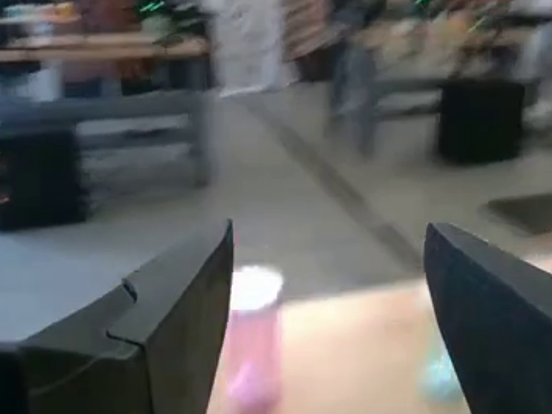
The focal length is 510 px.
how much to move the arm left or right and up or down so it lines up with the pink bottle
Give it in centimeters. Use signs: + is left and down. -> 2.9, 11.6
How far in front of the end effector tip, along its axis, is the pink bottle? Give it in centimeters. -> 8.6
